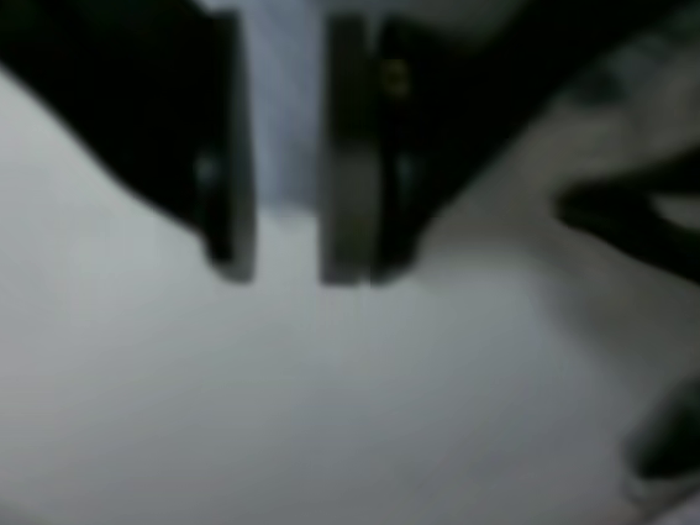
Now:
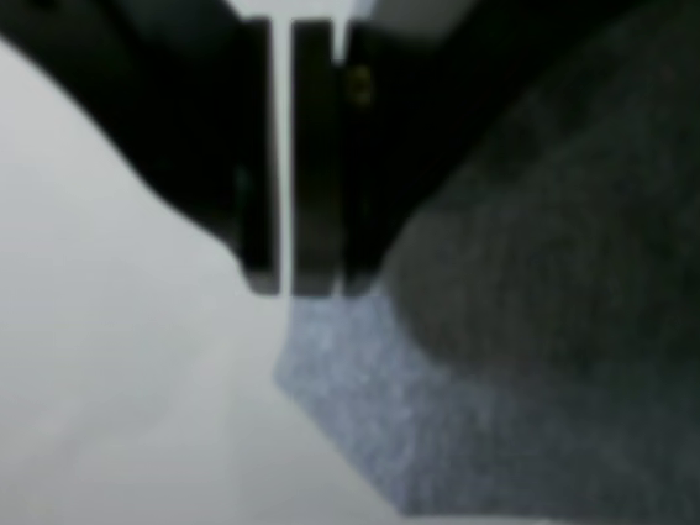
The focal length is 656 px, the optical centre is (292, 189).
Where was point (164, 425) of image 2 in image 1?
[51, 180]
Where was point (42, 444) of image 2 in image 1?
out of view
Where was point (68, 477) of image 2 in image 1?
out of view
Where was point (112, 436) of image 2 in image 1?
[9, 186]
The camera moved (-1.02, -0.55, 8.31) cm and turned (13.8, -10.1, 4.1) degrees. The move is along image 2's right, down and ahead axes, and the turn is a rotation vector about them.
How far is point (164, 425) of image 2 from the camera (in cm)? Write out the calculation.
In image 1: (51, 180)
Lens distortion: small
Without the rotation = (51, 180) rotated by (-13.8, 10.1, -4.1) degrees = (177, 351)
Parallax in y = 351 - 425 = -74 px
Pixels from centre = 351 - 189 = 162 px
Depth = (focal length * move down - pixels from centre * move ahead) / parallax = (656 * (-0.55) - 162 * 8.31) / (-74) = (-360.8 - 1346.22) / (-74) = -1707.02 / (-74) = 23.1 cm
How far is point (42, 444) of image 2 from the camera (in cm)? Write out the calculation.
In image 1: out of view, so can't triangulate
Depth by eye ~ 23.7 cm
